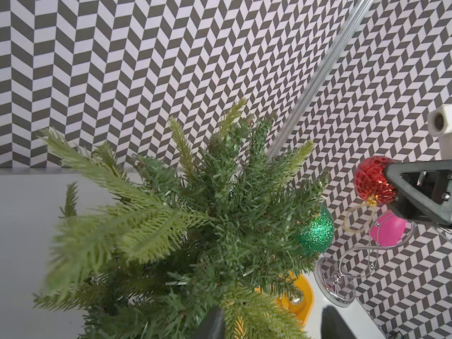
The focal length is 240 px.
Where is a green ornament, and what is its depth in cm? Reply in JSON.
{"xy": [316, 239], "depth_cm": 24.1}
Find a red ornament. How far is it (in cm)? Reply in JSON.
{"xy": [376, 189], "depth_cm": 27.7}
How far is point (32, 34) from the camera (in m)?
0.369
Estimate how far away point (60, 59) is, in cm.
40.5
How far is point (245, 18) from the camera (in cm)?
54.3
